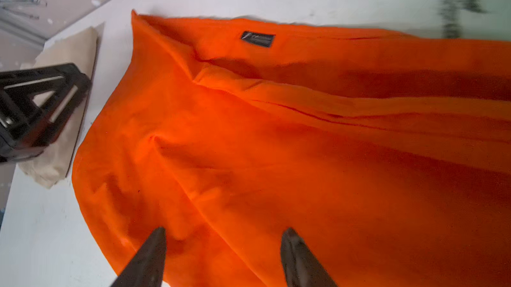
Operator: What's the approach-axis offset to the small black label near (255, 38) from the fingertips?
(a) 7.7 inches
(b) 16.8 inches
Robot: a
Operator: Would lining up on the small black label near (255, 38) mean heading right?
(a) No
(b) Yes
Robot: b
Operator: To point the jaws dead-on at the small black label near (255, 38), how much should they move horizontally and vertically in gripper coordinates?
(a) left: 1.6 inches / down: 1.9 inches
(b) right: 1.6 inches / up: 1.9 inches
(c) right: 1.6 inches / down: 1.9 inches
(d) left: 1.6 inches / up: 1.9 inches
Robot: b
